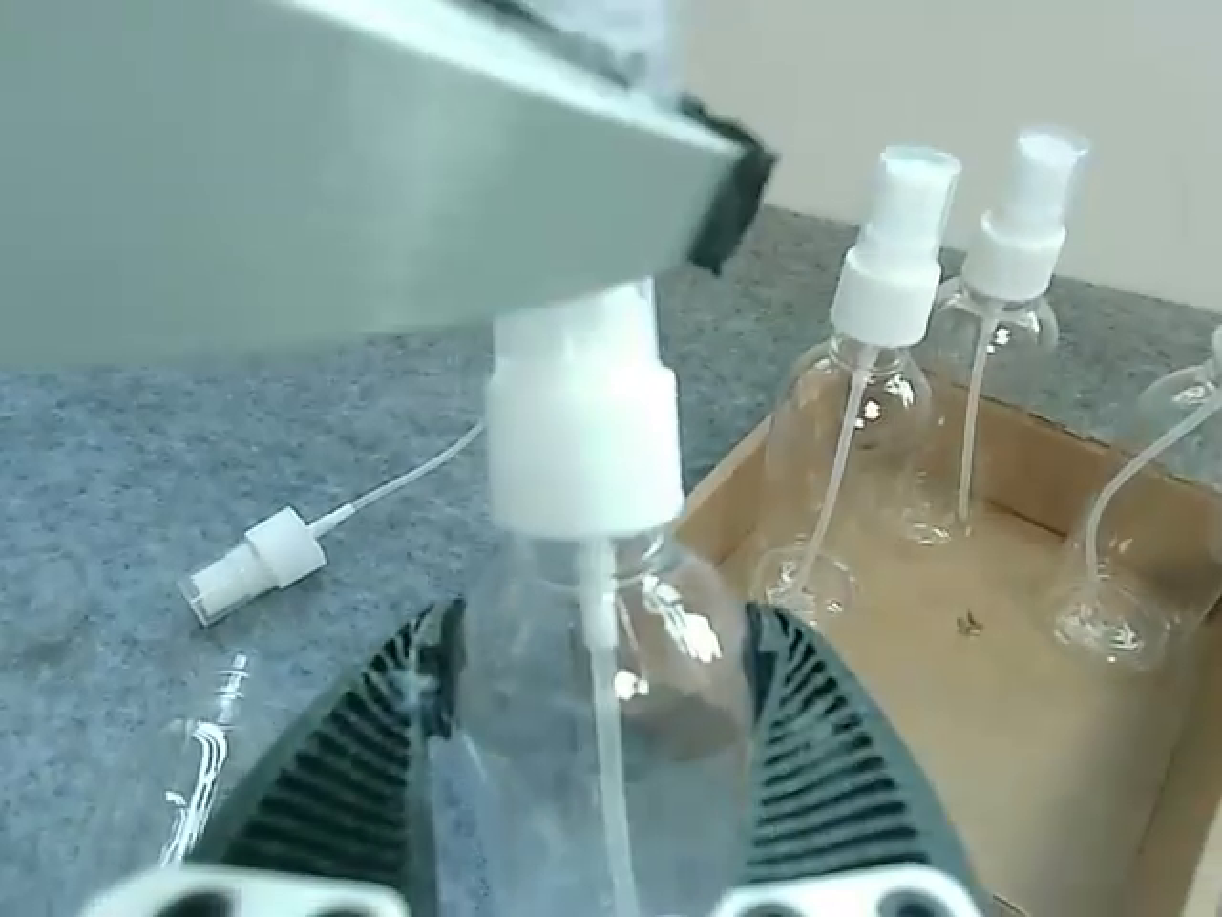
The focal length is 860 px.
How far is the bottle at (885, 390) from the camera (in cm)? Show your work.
Real size ≈ 3.6 cm
Edges: (803, 356), (931, 410)
Size in pixels = √((931 − 803)² + (410 − 356)²) = 139 px
Distance from the camera = focal length × real size / size in pixels = 860 × 3.6 / 139 = 22.3 cm
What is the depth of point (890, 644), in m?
0.268
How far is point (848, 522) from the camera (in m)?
0.248
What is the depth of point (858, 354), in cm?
21.1
